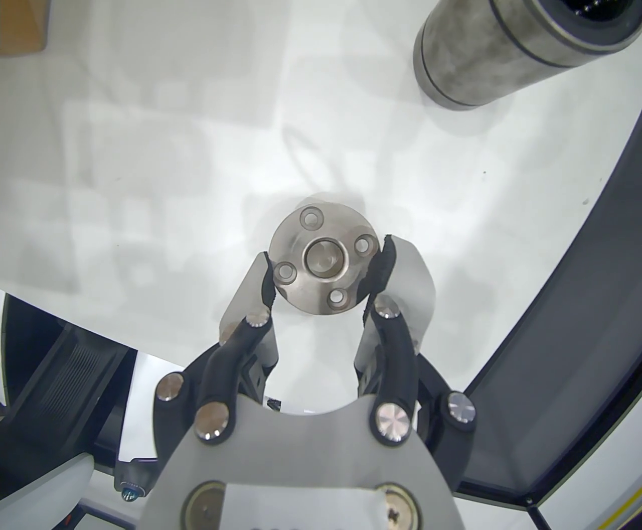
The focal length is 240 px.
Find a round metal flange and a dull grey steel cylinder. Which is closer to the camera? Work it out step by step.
Round metal flange: pixel (322, 251), depth ≈ 10.8 cm
Dull grey steel cylinder: pixel (478, 52), depth ≈ 7.4 cm
Depths: 7.4 < 10.8
Closer: dull grey steel cylinder
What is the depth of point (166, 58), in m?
0.115
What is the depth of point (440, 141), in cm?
12.2
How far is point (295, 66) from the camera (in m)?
0.114
